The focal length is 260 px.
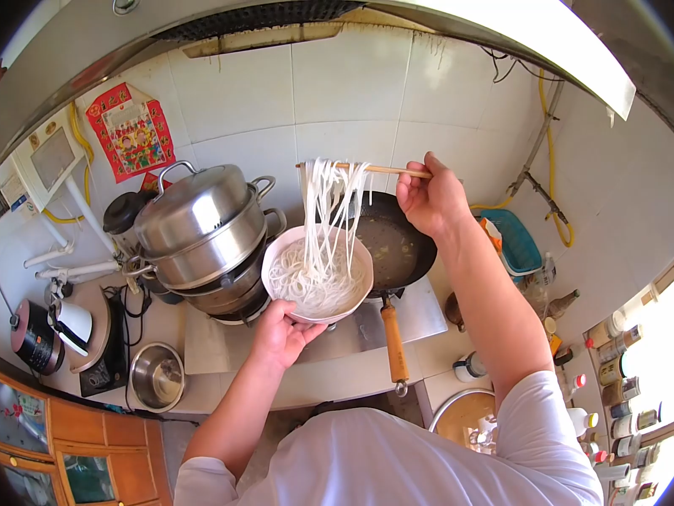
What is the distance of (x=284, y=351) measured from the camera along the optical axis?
0.38 metres

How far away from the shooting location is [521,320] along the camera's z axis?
0.854 feet

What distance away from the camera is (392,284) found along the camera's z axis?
0.64 m

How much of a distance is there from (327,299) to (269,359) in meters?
0.15

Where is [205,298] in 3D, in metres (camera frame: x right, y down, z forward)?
(-0.304, 0.103, 0.535)

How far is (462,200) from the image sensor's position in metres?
0.31

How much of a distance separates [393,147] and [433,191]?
487mm

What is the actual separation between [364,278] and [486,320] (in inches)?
9.55

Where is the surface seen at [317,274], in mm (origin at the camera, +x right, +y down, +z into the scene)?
(-35, 38, 460)

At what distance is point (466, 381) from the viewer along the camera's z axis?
2.182 ft

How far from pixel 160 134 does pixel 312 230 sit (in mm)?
557

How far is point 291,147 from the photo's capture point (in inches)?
27.19

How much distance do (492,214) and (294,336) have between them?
3.151ft

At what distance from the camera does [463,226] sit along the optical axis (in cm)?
30.2

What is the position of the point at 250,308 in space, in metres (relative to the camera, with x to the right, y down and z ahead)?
(-0.231, 0.145, 0.653)

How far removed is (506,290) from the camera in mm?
277

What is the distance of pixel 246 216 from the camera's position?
1.510 feet
